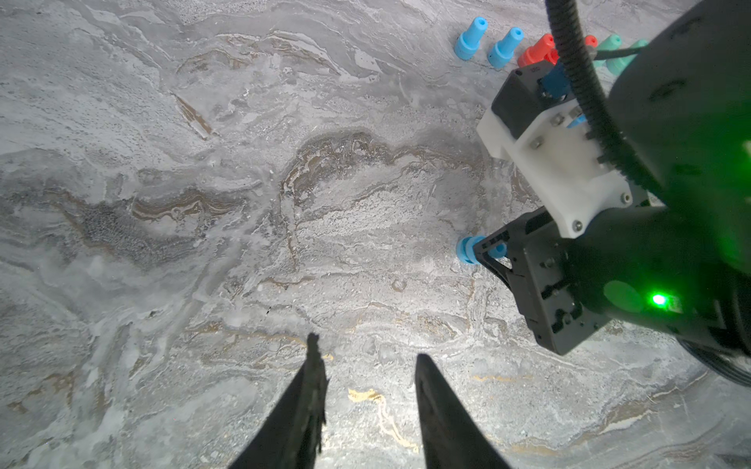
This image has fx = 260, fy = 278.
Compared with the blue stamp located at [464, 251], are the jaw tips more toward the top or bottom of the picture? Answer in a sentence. The jaw tips are closer to the bottom edge than the blue stamp located at [464, 251].
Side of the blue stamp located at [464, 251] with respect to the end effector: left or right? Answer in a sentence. To bring the tool in line with the blue stamp located at [464, 251], nudge it right.
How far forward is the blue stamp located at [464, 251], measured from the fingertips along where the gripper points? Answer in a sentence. To be level with the blue stamp located at [464, 251], the gripper must still advance 16.0 cm.
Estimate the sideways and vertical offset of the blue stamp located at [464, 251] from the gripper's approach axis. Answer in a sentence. The sideways and vertical offset from the gripper's axis to the blue stamp located at [464, 251] is 9.5 cm right and 5.6 cm down.
